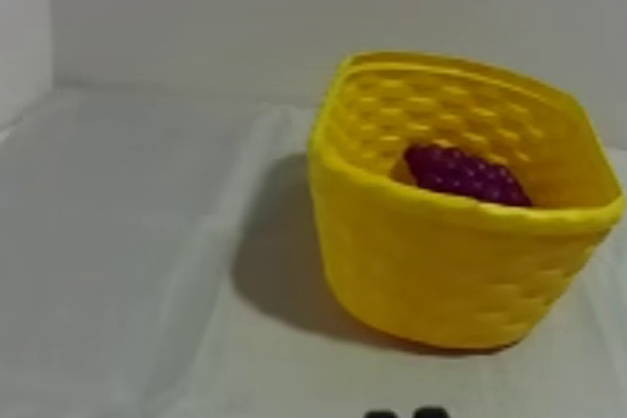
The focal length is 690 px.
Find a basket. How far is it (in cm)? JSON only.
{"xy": [460, 233], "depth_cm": 35.6}
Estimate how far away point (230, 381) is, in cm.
37.7
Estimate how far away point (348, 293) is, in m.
0.413
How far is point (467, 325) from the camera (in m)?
0.401
